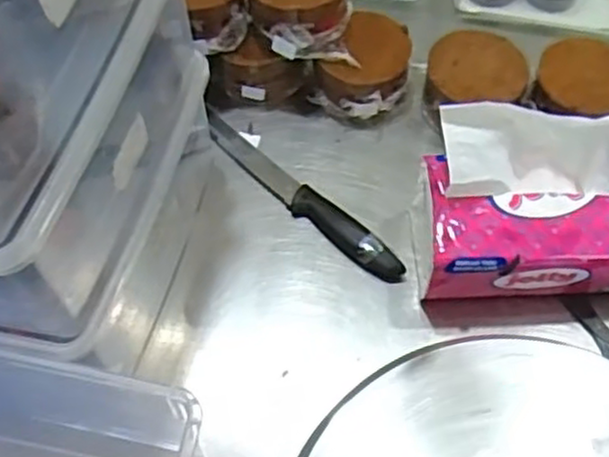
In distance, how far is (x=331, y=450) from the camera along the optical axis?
44.1 centimetres

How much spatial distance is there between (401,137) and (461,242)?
193 mm

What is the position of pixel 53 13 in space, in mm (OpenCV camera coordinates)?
(-126, -108, 384)

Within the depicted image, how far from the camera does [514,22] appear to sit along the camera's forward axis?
0.815 meters

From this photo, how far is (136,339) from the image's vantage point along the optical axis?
2.018 feet

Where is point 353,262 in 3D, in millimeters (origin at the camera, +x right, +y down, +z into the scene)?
(44, 30, 650)

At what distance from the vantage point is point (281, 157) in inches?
27.94

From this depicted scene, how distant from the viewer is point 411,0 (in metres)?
0.827

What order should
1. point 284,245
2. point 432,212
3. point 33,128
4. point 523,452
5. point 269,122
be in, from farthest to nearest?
point 269,122, point 284,245, point 432,212, point 523,452, point 33,128

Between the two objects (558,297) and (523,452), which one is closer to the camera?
(523,452)

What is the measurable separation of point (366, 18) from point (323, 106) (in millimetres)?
97

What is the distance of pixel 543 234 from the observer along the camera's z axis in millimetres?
553

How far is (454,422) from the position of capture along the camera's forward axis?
448 mm

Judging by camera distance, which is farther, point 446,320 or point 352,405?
point 446,320

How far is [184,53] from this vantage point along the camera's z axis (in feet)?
1.919

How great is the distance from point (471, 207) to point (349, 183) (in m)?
0.161

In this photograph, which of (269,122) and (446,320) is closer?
(446,320)

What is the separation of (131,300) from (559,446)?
1.219 ft

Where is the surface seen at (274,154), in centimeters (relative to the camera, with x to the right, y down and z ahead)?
(-2.8, -7.2, 71.3)

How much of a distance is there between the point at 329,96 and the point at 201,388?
30.7cm

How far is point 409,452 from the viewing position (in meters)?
0.436

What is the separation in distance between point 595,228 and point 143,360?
38.2 centimetres

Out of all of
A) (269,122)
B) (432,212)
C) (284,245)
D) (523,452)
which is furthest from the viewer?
(269,122)
